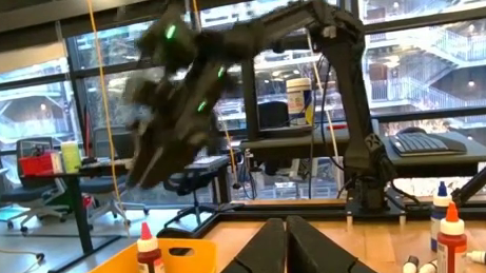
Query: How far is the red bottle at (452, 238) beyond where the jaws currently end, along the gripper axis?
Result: 0.282 m
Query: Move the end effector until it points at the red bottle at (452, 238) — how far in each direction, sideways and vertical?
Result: 0.242 m to the right, 0.173 m down
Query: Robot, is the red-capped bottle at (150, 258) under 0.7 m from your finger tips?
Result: yes
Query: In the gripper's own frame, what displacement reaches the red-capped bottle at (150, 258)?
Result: 0.159 m to the left, 0.224 m down, 0.312 m forward
